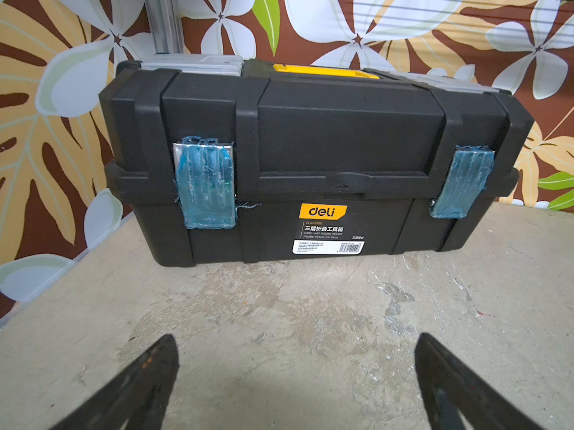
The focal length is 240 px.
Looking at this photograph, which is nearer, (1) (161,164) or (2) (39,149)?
(1) (161,164)

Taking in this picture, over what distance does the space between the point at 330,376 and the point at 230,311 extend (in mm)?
106

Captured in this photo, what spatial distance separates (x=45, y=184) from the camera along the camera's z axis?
286 mm

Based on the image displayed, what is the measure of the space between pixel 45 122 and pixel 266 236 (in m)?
0.269

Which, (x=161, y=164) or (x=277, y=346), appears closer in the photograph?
(x=161, y=164)

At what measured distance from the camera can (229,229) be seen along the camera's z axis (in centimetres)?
24.6

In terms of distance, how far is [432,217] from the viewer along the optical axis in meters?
0.271

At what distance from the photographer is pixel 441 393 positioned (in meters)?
0.079

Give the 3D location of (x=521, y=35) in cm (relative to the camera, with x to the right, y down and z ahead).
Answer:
(35.6, -25.5, 34.4)

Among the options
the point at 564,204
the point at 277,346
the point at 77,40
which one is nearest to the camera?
the point at 277,346

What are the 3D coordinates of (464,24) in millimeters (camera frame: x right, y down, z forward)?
(271, -272, 351)

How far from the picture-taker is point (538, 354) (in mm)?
216

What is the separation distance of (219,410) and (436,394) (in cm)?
15.7

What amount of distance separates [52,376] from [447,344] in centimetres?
32.7

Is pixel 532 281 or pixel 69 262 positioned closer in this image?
pixel 532 281

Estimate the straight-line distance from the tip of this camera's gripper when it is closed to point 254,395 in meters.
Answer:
0.123

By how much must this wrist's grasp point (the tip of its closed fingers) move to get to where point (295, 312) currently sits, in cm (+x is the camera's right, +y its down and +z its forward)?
(0.4, 4.1, 14.5)

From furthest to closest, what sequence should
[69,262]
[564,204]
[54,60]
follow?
[564,204] → [69,262] → [54,60]

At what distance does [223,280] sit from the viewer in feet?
0.878

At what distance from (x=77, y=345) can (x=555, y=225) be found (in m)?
0.655

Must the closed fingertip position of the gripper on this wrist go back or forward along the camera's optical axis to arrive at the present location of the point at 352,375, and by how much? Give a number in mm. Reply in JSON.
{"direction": "forward", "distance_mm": 102}

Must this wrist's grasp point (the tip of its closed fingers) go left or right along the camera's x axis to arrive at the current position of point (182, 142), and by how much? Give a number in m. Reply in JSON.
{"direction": "left", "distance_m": 0.086}

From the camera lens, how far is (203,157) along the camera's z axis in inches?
7.59

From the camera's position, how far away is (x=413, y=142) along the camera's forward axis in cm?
21.7

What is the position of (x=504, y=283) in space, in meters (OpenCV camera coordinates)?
(0.265, 0.078, 0.281)

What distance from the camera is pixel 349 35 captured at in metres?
0.386

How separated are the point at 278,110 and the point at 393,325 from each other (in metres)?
0.215
